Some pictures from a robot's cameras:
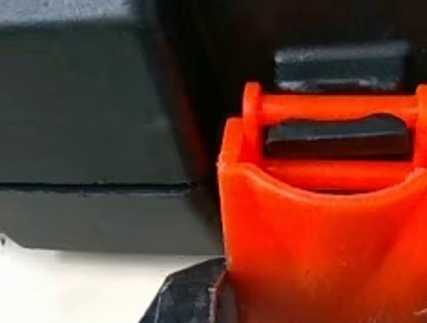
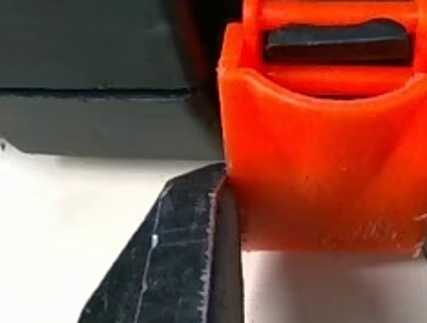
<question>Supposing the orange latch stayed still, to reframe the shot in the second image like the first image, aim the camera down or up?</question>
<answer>Up.</answer>
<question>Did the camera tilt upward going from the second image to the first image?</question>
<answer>Yes.</answer>
